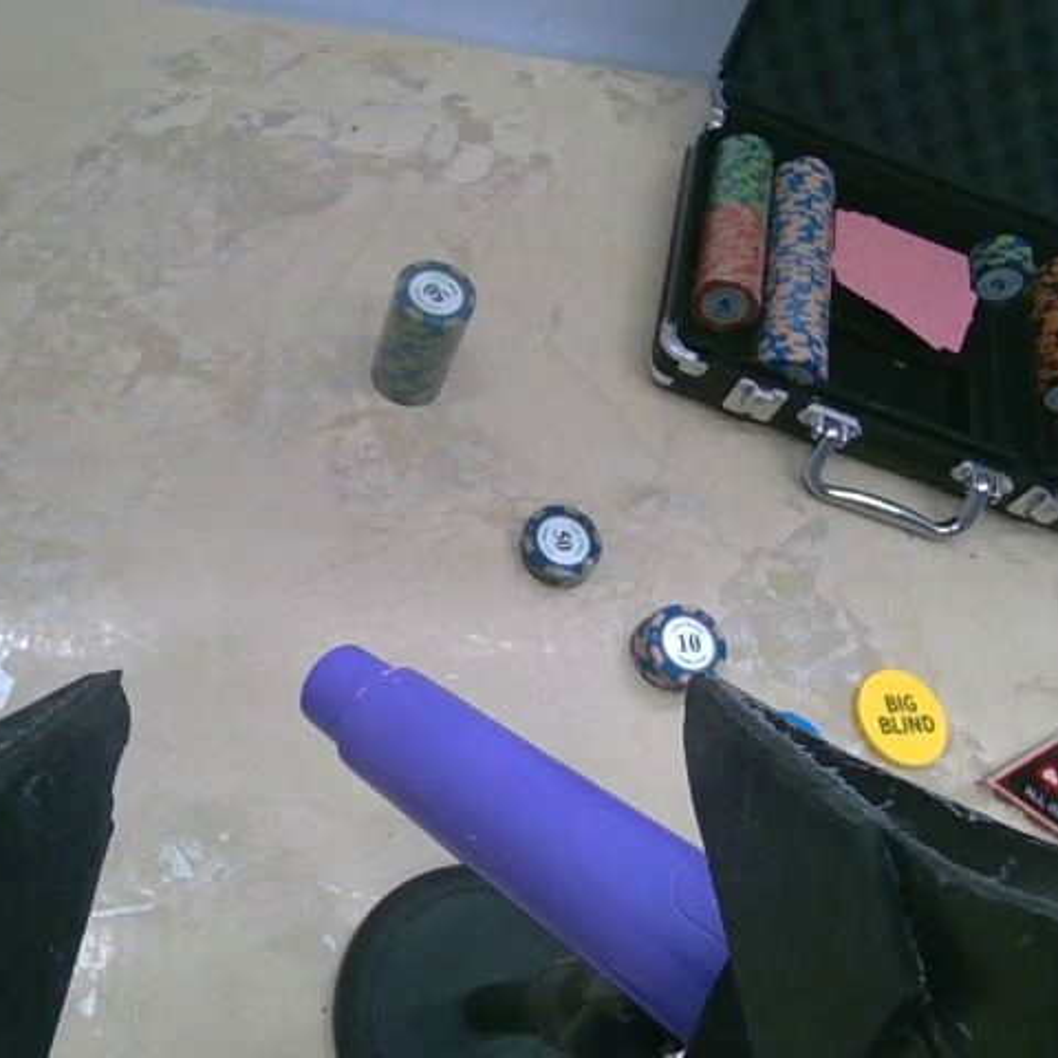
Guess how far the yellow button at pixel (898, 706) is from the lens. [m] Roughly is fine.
It's about 0.48 meters away.
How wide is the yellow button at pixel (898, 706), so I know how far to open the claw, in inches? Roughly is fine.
About 2 inches.
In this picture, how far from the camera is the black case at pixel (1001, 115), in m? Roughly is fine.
The camera is 0.60 meters from the black case at pixel (1001, 115).
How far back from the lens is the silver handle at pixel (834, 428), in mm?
Maybe 516 millimeters.
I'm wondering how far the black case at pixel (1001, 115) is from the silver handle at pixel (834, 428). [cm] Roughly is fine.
Around 27 centimeters, point to point.
